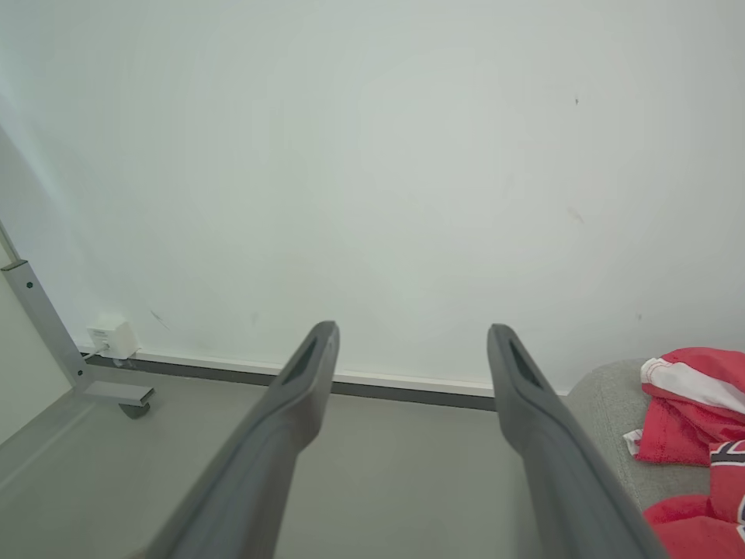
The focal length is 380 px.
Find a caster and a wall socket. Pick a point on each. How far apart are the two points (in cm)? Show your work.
Caster: at (133, 410), depth ≈ 84.9 cm
Wall socket: at (112, 332), depth ≈ 89.7 cm
Offset in the image plane ≈ 19.7 cm
Depth offset = 89.7 − 84.9 = 4.8 cm
Straight-line distance = √(offset in the image plane² + depth offset²) = √(19.7² + 4.8²) = 20.3 cm
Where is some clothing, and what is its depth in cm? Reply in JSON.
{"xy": [726, 398], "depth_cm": 30.2}
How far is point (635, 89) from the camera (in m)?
0.489
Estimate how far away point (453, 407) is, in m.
0.848
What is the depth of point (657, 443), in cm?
31.7
